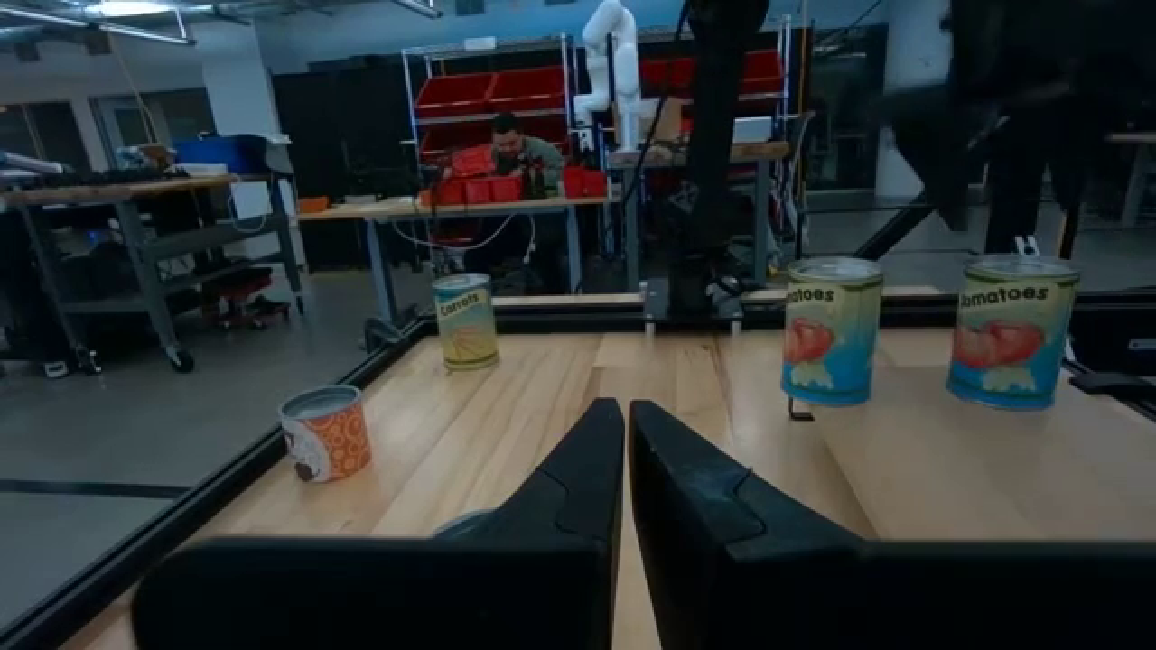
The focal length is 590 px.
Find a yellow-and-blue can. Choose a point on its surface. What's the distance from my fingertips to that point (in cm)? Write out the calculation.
Where the fingertips would meet: pixel (637, 434), depth ≈ 11.0 cm
Yellow-and-blue can: pixel (463, 304), depth ≈ 66.0 cm
Forward = object depth - fingertip depth = 66.0 - 11.0 = 55.0 cm
Right of the fingertips ≈ -14.5 cm
Down from the fingertips ≈ -5.0 cm
Total distance = √(forward² + right² + down²) = √(55.0² + (-14.5)² + (-5.0)²) = 57.1 cm
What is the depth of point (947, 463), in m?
0.363
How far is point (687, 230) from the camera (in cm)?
69.9
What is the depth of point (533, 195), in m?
3.063
